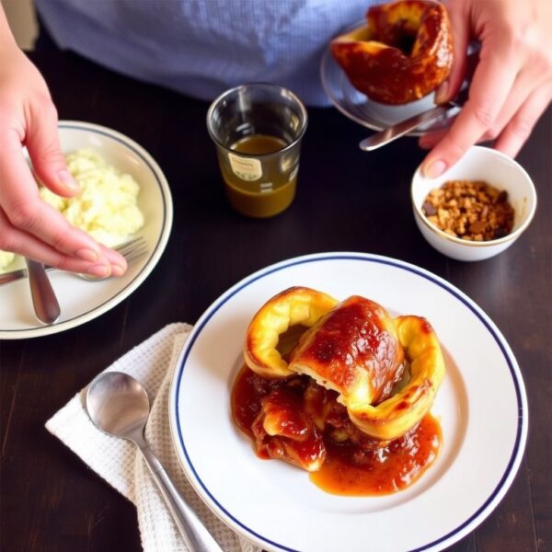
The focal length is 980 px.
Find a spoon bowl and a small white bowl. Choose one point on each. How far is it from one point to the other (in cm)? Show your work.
Spoon bowl: at (118, 405), depth ≈ 67.3 cm
Small white bowl: at (493, 177), depth ≈ 73.7 cm
Difference across the image ≈ 31.8 cm
Depth difference = 73.7 − 67.3 = 6.4 cm
Distance = √(difference across the image² + depth difference²) = √(31.8² + 6.4²) = 32.4 cm
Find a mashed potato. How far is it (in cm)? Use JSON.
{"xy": [99, 200], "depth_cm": 73.7}
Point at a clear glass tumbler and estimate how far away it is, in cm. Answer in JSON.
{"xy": [258, 145], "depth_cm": 76.4}
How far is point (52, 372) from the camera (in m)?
0.699
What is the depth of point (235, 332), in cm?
68.0
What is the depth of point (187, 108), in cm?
83.5
